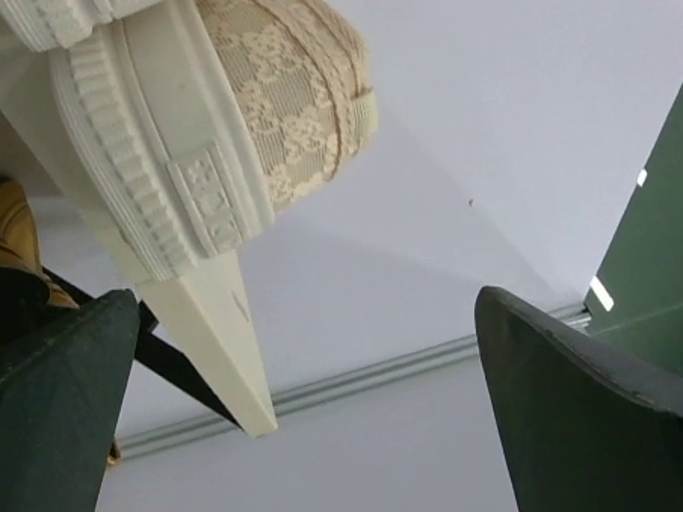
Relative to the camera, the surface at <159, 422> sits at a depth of 97.1 cm.
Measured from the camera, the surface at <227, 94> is 15.3 cm away.
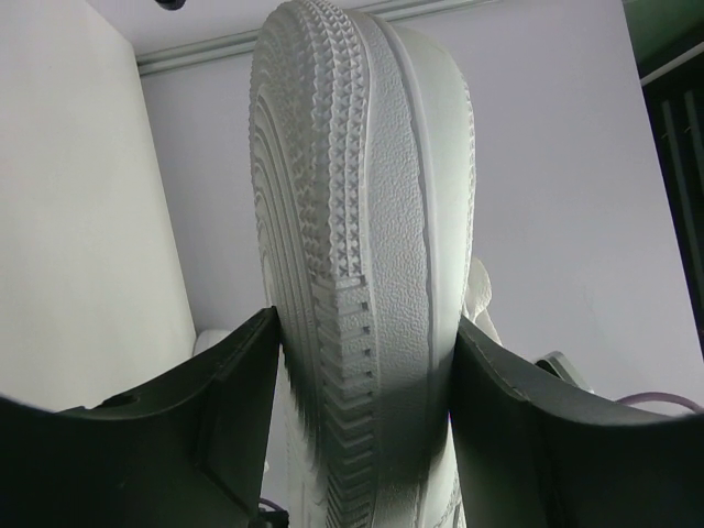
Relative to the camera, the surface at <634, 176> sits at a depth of 81.2 cm.
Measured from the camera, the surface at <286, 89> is 9.3 cm away.
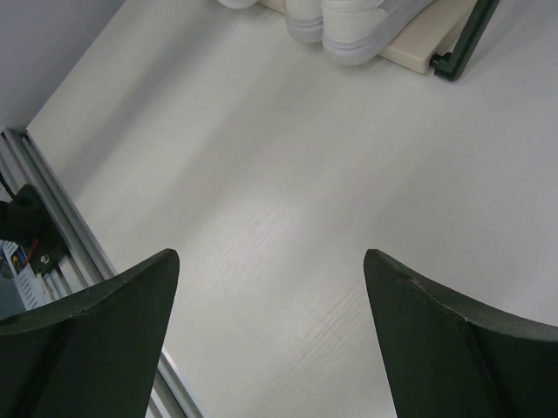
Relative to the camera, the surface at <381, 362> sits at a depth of 32.7 cm.
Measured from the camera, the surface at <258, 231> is 42.0 cm away.
